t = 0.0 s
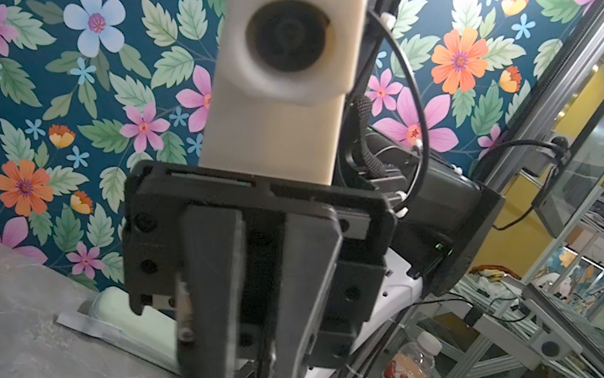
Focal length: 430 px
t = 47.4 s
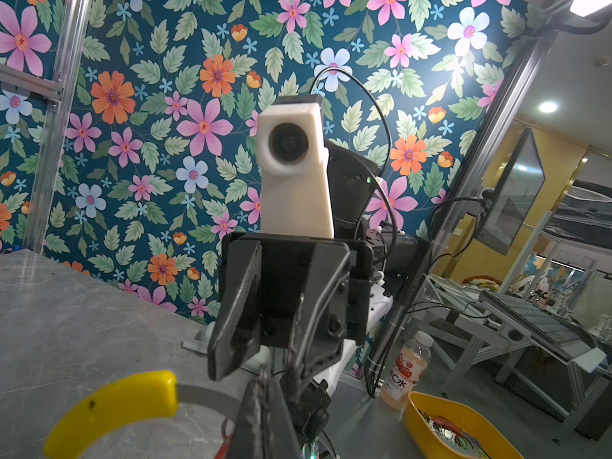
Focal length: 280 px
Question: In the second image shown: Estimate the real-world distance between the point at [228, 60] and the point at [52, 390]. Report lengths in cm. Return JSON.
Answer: {"value_cm": 71.4}

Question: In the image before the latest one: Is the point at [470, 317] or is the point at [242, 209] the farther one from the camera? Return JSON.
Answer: {"value": "point at [470, 317]"}

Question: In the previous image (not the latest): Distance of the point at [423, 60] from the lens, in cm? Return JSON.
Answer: {"value_cm": 70.8}

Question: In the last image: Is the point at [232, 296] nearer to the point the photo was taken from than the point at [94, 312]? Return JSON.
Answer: {"value": true}

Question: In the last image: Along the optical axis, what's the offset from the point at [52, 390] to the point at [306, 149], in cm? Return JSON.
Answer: {"value_cm": -20.9}

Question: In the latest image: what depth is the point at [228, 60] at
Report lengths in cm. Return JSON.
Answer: {"value_cm": 66.1}

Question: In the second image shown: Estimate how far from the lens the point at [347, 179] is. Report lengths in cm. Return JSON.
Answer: {"value_cm": 25.1}

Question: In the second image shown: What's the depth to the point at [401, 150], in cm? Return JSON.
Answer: {"value_cm": 72.7}

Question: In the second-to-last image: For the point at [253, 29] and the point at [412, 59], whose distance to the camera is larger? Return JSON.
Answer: {"value": "point at [412, 59]"}

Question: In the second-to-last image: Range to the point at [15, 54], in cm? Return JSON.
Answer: {"value_cm": 62.6}

